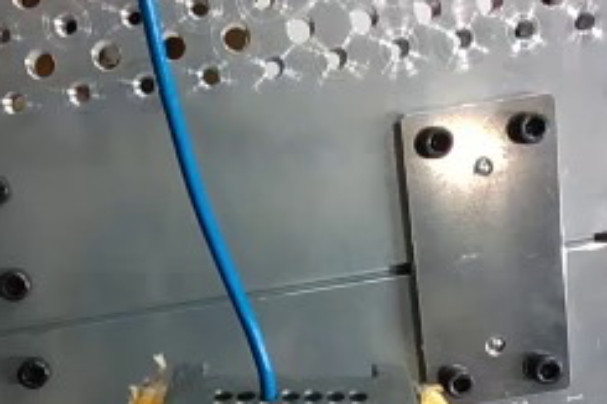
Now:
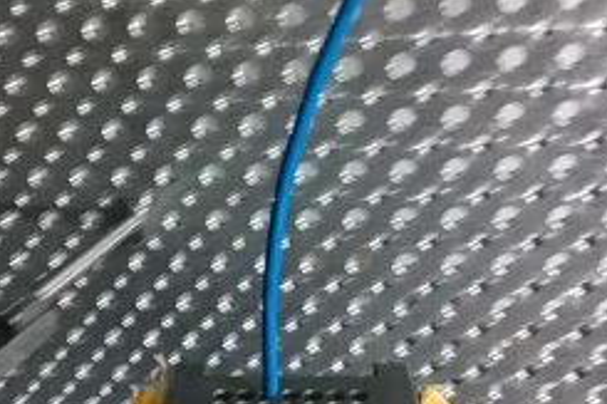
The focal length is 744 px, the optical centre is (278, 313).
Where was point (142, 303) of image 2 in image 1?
out of view
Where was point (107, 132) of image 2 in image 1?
out of view
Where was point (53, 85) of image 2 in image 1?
out of view
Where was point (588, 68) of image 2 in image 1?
out of view
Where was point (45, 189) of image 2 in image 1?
out of view
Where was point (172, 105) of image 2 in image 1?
out of view
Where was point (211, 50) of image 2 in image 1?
out of view
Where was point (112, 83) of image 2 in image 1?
out of view
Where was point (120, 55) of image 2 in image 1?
out of view
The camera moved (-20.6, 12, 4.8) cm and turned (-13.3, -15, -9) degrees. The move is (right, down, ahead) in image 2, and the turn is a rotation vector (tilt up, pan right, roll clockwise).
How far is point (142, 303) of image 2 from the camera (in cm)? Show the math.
Same point in image 1: out of view, so can't triangulate
Depth ≈ 35.2 cm
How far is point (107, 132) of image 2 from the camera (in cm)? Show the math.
Same point in image 1: out of view, so can't triangulate
Depth ≈ 31.8 cm
